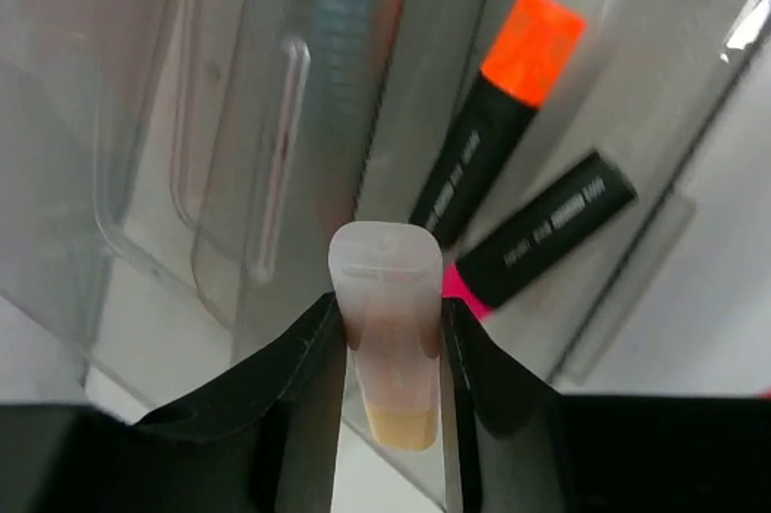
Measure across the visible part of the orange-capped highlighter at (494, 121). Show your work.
True size ≈ 2.4 cm
Edge pixels: (463, 105), (520, 135)
Size in the image = √((520 - 463)² + (135 - 105)²) = 64 px
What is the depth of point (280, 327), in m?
0.20
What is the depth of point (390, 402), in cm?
15.3
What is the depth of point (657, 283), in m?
0.26
